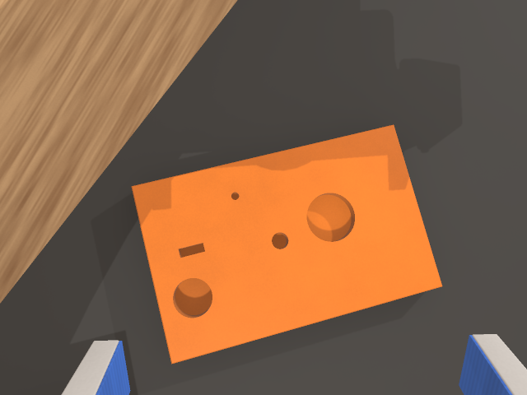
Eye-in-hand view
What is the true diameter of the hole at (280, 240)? 0.9 centimetres.
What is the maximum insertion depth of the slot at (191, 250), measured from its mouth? 0.7 centimetres.
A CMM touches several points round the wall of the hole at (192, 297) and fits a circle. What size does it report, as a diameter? 1.9 centimetres.
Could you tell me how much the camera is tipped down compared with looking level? 81 deg.
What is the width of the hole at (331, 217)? 2.6 centimetres.
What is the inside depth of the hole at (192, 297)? 1.0 centimetres.
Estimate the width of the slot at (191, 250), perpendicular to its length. 0.5 centimetres.
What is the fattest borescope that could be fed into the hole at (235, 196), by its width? 0.4 centimetres.
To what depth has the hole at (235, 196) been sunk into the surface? 0.4 centimetres.
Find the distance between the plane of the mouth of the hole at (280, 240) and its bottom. 0.8 centimetres.
